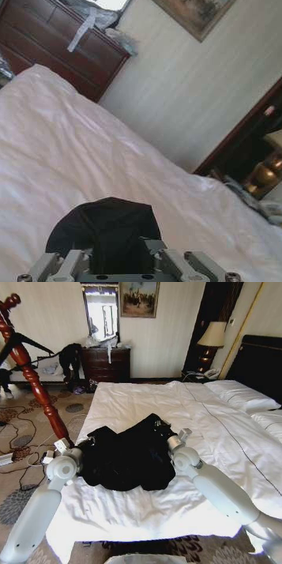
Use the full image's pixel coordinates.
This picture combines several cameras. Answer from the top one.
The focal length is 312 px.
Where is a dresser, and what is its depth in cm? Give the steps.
Location: (55, 47)
Opposite edges: (4, 11), (107, 88)
Apparent size = sqrt((107 - 4)^2 + (88 - 11)^2) = 129 px
Actual size: about 111.5 cm
Distance from the camera = focal length * actual size / apparent size = 312 * 111.5 / 129 = 269.7 cm
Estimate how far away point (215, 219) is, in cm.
132.8
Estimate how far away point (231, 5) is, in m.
3.100
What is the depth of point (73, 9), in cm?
269.7
